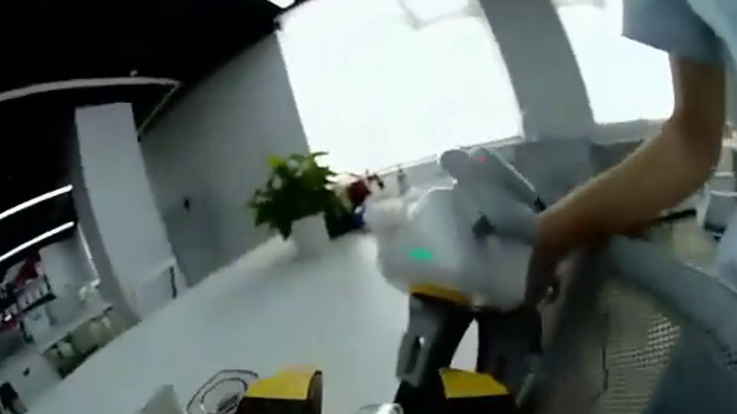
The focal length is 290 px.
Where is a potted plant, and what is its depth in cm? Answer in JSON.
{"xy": [296, 200], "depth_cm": 94.2}
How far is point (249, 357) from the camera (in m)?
0.45
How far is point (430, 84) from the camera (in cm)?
194.1
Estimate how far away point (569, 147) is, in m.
1.23
